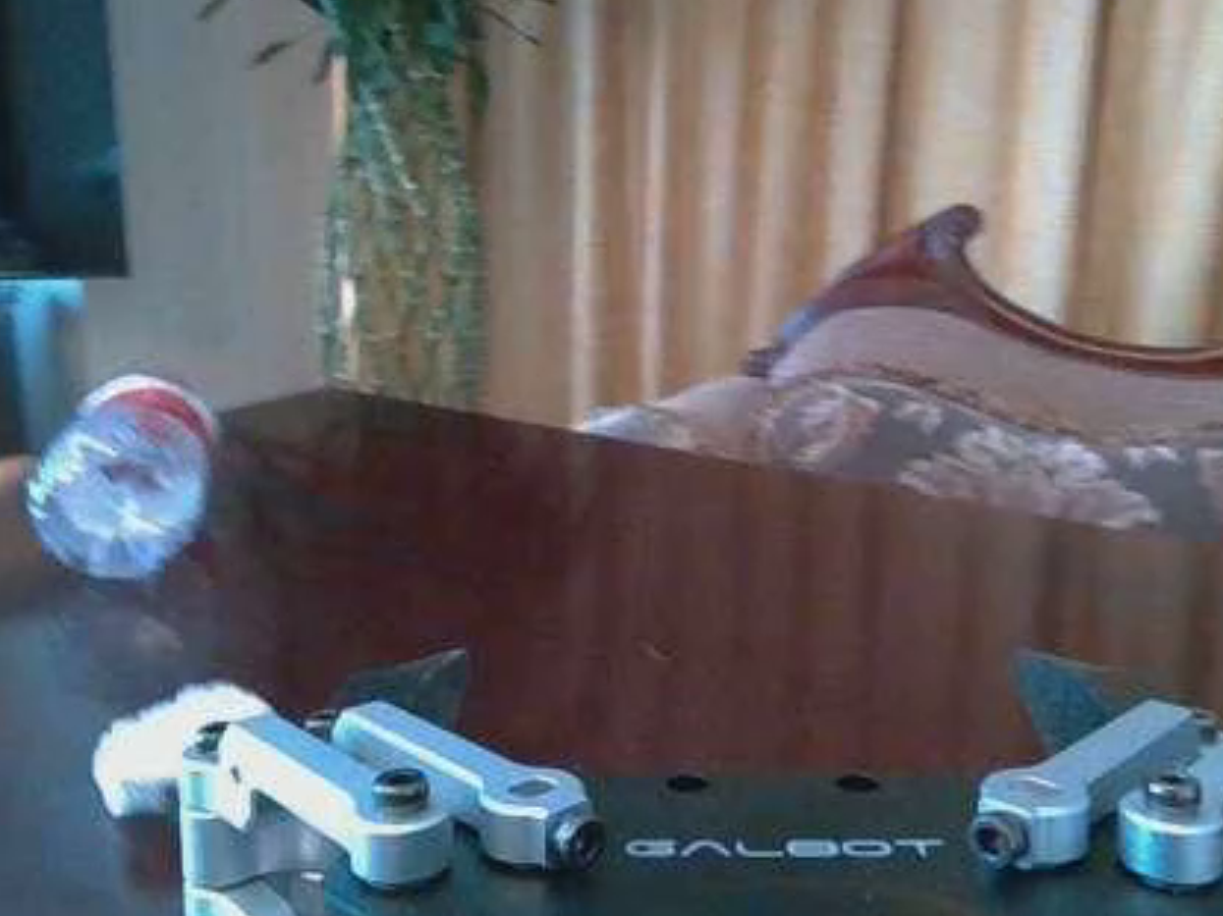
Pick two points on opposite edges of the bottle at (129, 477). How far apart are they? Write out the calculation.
True span ≈ 9.5 cm
Endpoints: (72, 564), (186, 392)
Apparent span = √((186 − 72)² + (564 − 392)²) = 206 px
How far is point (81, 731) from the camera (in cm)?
36.4
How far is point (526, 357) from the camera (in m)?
2.841
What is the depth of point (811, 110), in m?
2.366
